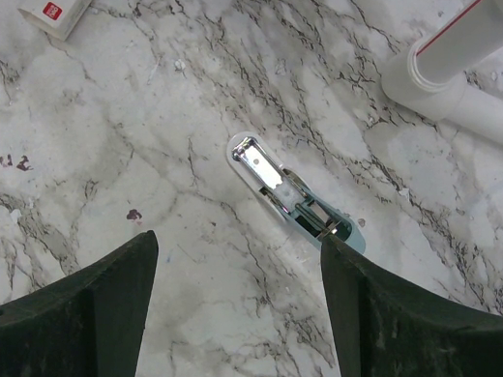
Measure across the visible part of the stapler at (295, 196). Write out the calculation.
Physical size ≈ 2.6 cm
Edges: (279, 215), (306, 185)
Size in pixels = √((306 - 279)² + (215 - 185)²) = 40 px
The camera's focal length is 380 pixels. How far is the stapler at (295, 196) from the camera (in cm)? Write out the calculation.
Distance = focal length · physical size / size in pixels = 380 · 2.6 / 40 = 24.7 cm
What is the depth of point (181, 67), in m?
0.257
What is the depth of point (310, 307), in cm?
26.1
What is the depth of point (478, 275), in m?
0.271
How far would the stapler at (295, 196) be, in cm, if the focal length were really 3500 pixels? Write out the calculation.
Distance = focal length · physical size / size in pixels = 3500 · 2.6 / 40 = 227.5 cm
